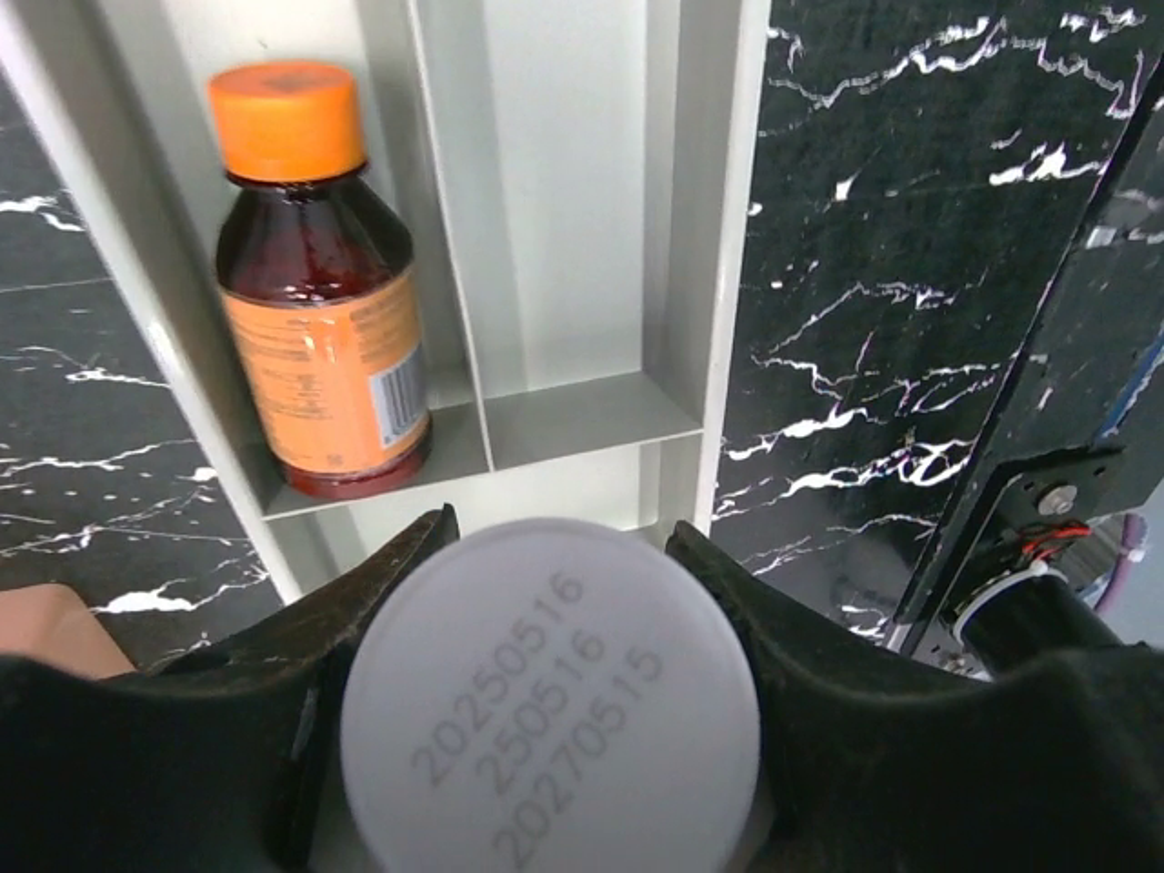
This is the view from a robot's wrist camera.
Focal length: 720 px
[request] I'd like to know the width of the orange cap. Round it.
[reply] 3 centimeters.
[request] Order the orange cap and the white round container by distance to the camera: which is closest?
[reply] The white round container.
